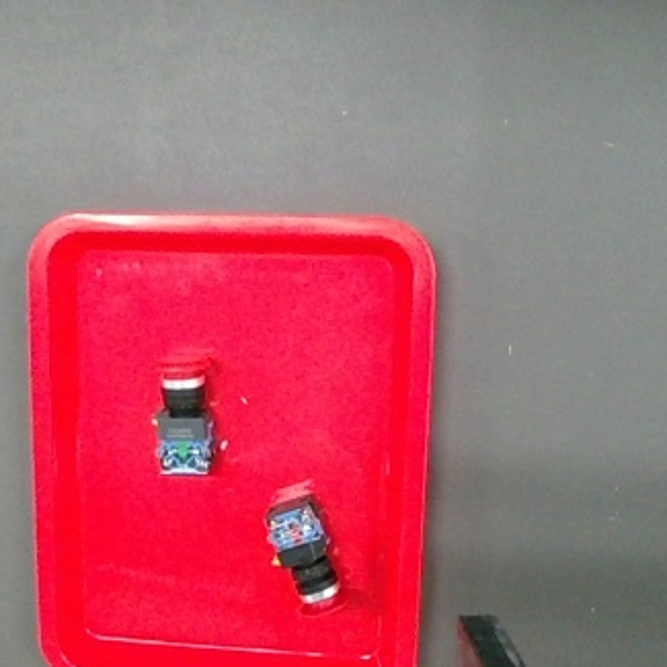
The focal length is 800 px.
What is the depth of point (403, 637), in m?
0.545
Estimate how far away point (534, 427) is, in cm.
53.0
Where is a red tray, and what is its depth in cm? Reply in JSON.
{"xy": [304, 310], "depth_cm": 53.3}
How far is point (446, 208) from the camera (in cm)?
51.4
